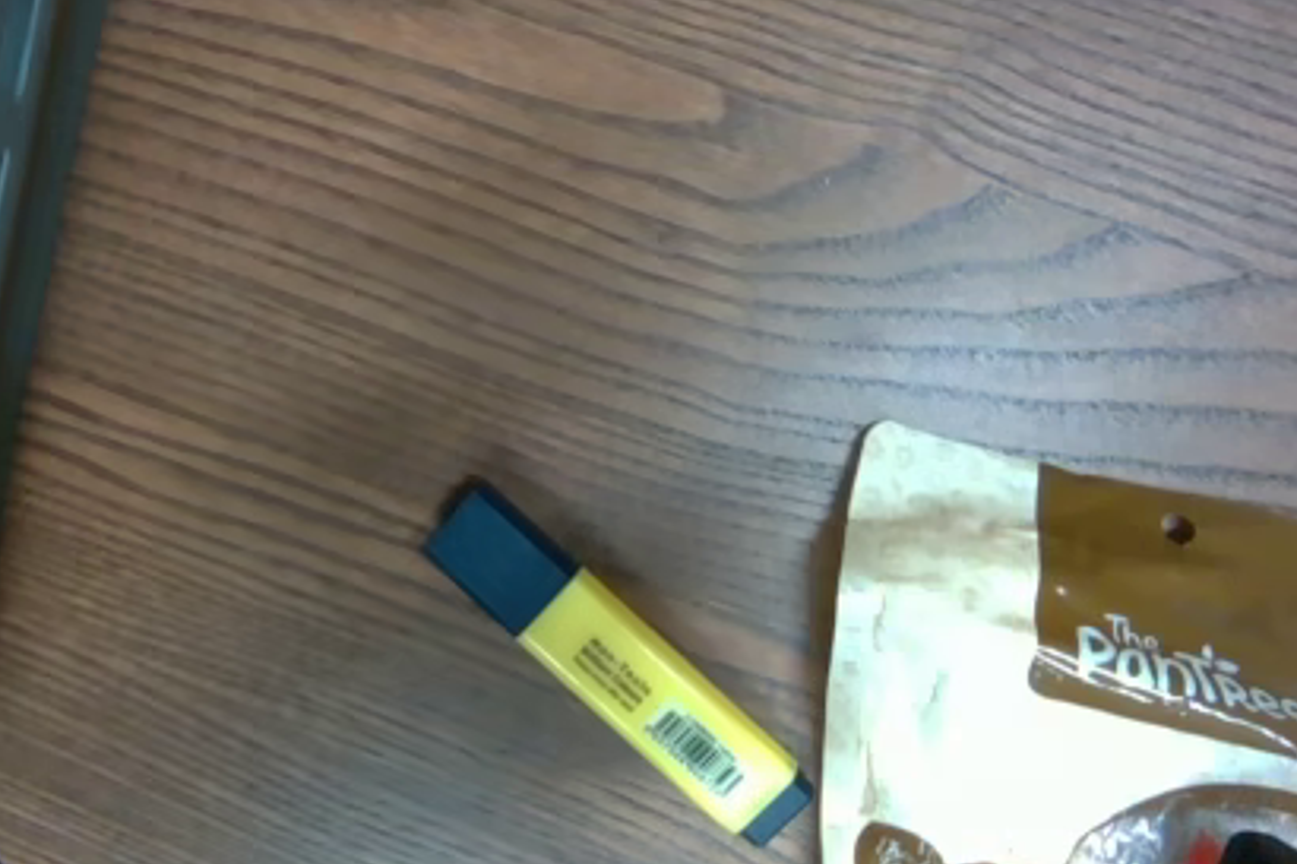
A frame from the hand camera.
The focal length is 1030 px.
How far would I have to move to get from the yellow highlighter at (498, 555) to the crinkled tan pouch at (1121, 650) in a straight line? (in cm) Roughly is fine. 14 cm
What's the real length of the yellow highlighter, longest dimension? (in cm) Roughly is fine. 11 cm
